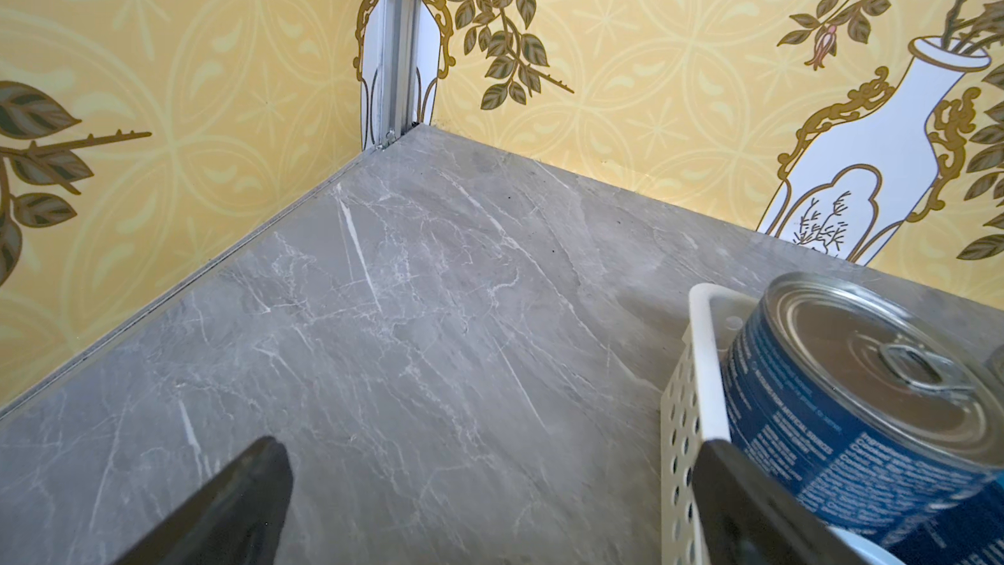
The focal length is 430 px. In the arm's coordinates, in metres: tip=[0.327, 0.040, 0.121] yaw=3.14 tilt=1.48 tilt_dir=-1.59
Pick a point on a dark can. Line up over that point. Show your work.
Dark can: at (865, 410)
Where the gripper would land: below the picture
Gap right in the picture ≈ 0.132 m
Gap up in the picture ≈ 0.035 m
Picture right, in the arm's axes = (cos(yaw), sin(yaw)) = (cos(3.14), sin(3.14)) = (-1.000, 0.002)
Picture up, in the arm's axes = (-sin(yaw), cos(yaw)) = (-0.002, -1.000)
Move = gap right × picture right + gap up × picture up = 0.132 × (-1.000, 0.002) + 0.035 × (-0.002, -1.000) = (-0.132, -0.035) m
Target = tip + move = (0.327, 0.040) + (-0.132, -0.035) = (0.195, 0.005) m
Length of the move = √((-0.132)² + (-0.035)²) = 0.137 m
Lined up before moving (within 0.02 m)? 0.137 ≥ 0.02, so no
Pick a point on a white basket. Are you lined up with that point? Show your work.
White basket: at (704, 405)
Where the gripper would land: below the picture
Gap right in the picture ≈ 0.097 m
Gap up in the picture ≈ 0.055 m
Picture right, in the arm's axes = (cos(yaw), sin(yaw)) = (cos(3.14), sin(3.14)) = (-1.000, 0.002)
Picture up, in the arm's axes = (-sin(yaw), cos(yaw)) = (-0.002, -1.000)
Move = gap right × picture right + gap up × picture up = 0.097 × (-1.000, 0.002) + 0.055 × (-0.002, -1.000) = (-0.097, -0.055) m
Target = tip + move = (0.327, 0.040) + (-0.097, -0.055) = (0.230, -0.015) m
Length of the move = √((-0.097)² + (-0.055)²) = 0.112 m
Lined up (within 0.02 m)? 0.112 ≥ 0.02, so no
